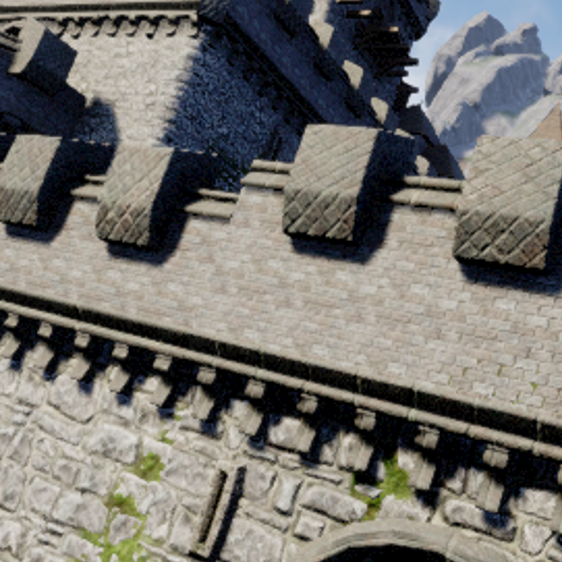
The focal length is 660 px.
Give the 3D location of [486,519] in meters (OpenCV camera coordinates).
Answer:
(2.75, 3.19, 8.41)

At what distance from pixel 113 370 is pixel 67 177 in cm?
420

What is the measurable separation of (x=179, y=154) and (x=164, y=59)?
1401 centimetres

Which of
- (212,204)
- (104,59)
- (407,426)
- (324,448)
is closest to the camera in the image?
(407,426)

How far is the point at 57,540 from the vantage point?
12.3 meters

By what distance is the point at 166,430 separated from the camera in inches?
466

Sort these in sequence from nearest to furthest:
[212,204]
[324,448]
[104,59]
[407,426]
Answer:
[407,426] → [324,448] → [212,204] → [104,59]

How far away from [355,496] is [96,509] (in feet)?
16.1

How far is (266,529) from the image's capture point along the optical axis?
10.2 meters

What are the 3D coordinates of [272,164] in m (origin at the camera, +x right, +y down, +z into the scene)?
(-0.04, -2.01, 11.86)

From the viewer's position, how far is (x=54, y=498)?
12665mm

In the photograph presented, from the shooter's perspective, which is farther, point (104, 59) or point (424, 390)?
point (104, 59)

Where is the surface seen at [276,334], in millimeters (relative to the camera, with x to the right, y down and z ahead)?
(24, 854, 10601)

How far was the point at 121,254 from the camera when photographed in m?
13.1

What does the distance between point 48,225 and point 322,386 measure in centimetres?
723

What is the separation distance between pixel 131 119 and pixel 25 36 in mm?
4212

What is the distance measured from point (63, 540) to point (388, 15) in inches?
1622

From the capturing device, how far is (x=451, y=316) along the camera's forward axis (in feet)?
29.8

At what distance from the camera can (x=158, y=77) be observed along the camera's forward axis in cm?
2511

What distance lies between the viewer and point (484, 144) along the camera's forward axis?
911 cm

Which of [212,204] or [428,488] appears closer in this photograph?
[428,488]

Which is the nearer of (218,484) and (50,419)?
(218,484)

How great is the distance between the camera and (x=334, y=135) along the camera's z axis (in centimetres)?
1062
